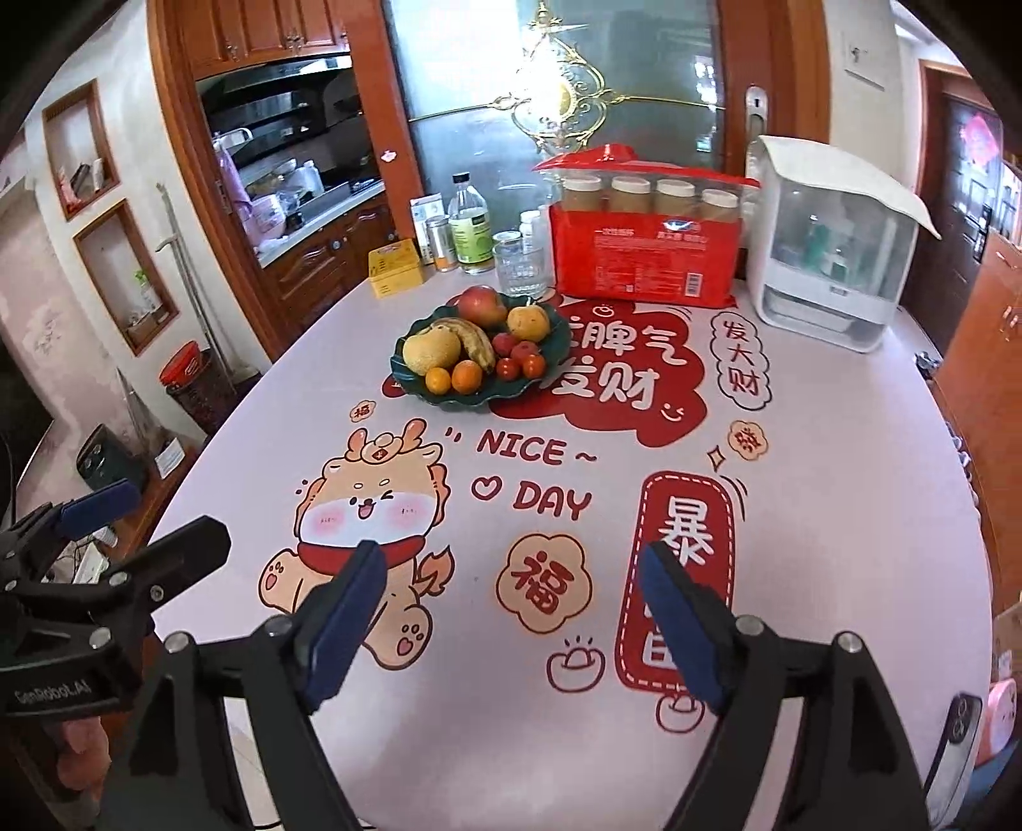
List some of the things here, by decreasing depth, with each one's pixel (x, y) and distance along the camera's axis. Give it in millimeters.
1. yellow box: [395, 268], 678 mm
2. green labeled bottle: [468, 213], 622 mm
3. clear drinking glass: [520, 271], 580 mm
4. red apple: [481, 305], 514 mm
5. dark green plate: [555, 348], 488 mm
6. yellow pear: [531, 323], 483 mm
7. red apple: [503, 343], 483 mm
8. yellow banana: [474, 342], 482 mm
9. red paper cup package: [624, 226], 474 mm
10. red tomato: [508, 369], 465 mm
11. yellow pear: [425, 351], 461 mm
12. orange tangerine: [438, 381], 454 mm
13. red tomato: [534, 367], 453 mm
14. orange tangerine: [467, 376], 449 mm

